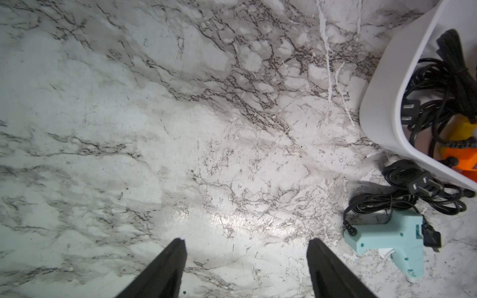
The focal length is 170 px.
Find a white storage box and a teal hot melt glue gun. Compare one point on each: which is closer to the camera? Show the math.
White storage box: at (381, 106), depth ≈ 17.3 cm
Teal hot melt glue gun: at (398, 235), depth ≈ 22.2 cm
Comparison: 17.3 < 22.2
Closer to the camera: white storage box
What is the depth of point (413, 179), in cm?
20.2
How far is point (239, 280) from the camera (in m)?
0.237
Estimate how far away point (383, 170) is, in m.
0.235
